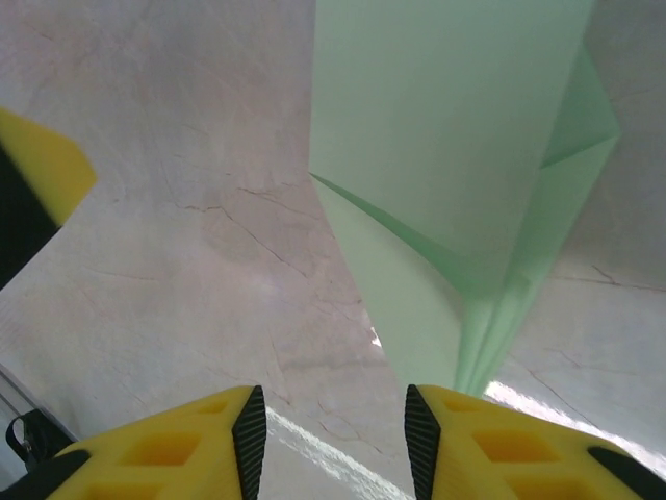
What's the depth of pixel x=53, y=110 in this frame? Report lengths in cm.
About 28.3cm.
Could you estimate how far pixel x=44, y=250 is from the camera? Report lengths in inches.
About 12.8in.
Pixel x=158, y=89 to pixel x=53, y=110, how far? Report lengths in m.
About 0.118m.
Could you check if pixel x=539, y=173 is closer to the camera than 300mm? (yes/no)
Yes.
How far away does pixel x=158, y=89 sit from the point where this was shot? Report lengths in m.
About 0.221m.
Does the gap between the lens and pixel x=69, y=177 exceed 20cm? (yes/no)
No.
